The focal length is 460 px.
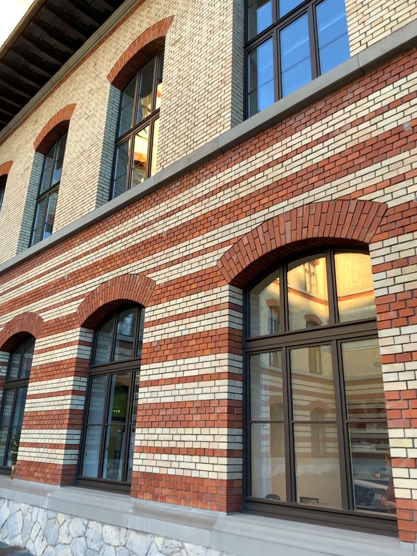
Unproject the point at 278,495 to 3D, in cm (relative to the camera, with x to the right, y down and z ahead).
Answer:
(67, 211, 436)

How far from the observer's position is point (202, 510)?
4.53 meters

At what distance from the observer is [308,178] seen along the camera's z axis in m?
4.82

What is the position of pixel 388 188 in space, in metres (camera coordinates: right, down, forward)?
(1.61, -0.74, 4.10)

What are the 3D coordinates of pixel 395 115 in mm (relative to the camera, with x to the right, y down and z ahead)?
(1735, -1452, 4258)

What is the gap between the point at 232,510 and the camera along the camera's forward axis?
4434 mm

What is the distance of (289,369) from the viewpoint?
15.5 ft

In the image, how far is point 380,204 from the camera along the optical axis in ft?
13.5

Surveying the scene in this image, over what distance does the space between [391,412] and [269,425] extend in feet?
4.74

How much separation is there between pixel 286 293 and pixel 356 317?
86cm

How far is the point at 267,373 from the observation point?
4.86 meters

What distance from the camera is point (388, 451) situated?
3.52m

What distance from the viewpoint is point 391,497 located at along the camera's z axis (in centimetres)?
346

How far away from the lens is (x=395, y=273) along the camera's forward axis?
12.5ft

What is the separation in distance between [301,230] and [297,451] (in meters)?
2.18
